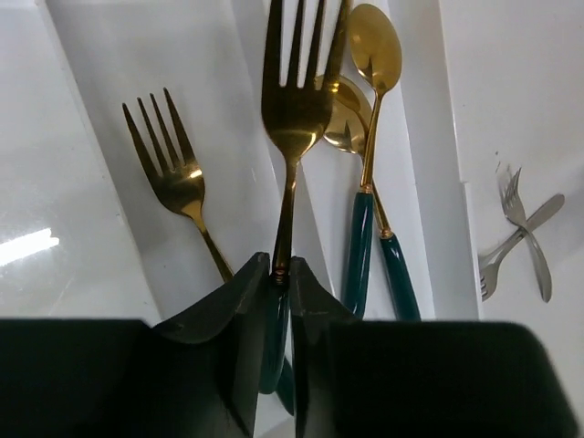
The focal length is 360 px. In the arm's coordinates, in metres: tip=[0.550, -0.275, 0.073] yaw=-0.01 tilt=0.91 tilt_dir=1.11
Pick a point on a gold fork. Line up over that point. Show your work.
Gold fork: pixel (179, 189)
Spot straight below the gripper: (277, 262)
Offset right in the image: about -0.031 m
Offset up in the image: about 0.030 m
Image right, in the arm's axes = (cos(yaw), sin(yaw)) = (cos(-0.01), sin(-0.01)) = (1.000, -0.010)
Image up, in the arm's axes = (-sin(yaw), cos(yaw)) = (0.010, 1.000)
Move = offset right * image right + offset up * image up = -0.031 * (1.000, -0.010) + 0.030 * (0.010, 1.000) = (-0.031, 0.030) m
Goal = tip + move = (0.550, -0.275) + (-0.031, 0.030) = (0.519, -0.245) m
Distance to move = sqrt((-0.031)^2 + 0.030^2) = 0.043 m
Lined up before the move (within 0.02 m)? 0.043 >= 0.02, so no
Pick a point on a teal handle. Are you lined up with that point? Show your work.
Teal handle: pixel (398, 276)
Spot straight below the gripper: (277, 262)
Offset right in the image: about 0.102 m
Offset up in the image: about -0.025 m
Image right, in the arm's axes = (cos(yaw), sin(yaw)) = (cos(-0.01), sin(-0.01)) = (1.000, -0.010)
Image up, in the arm's axes = (-sin(yaw), cos(yaw)) = (0.010, 1.000)
Move = offset right * image right + offset up * image up = 0.102 * (1.000, -0.010) + (-0.025) * (0.010, 1.000) = (0.102, -0.026) m
Goal = tip + move = (0.550, -0.275) + (0.102, -0.026) = (0.652, -0.301) m
Distance to move = sqrt(0.102^2 + (-0.026)^2) = 0.105 m
Lined up (within 0.02 m)? 0.105 >= 0.02, so no
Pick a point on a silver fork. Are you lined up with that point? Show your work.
Silver fork: pixel (514, 210)
Spot straight below the gripper: (277, 262)
Offset right in the image: about 0.254 m
Offset up in the image: about 0.014 m
Image right, in the arm's axes = (cos(yaw), sin(yaw)) = (cos(-0.01), sin(-0.01)) = (1.000, -0.010)
Image up, in the arm's axes = (-sin(yaw), cos(yaw)) = (0.010, 1.000)
Move = offset right * image right + offset up * image up = 0.254 * (1.000, -0.010) + 0.014 * (0.010, 1.000) = (0.254, 0.011) m
Goal = tip + move = (0.550, -0.275) + (0.254, 0.011) = (0.804, -0.264) m
Distance to move = sqrt(0.254^2 + 0.011^2) = 0.254 m
Lined up (within 0.02 m)? 0.254 >= 0.02, so no
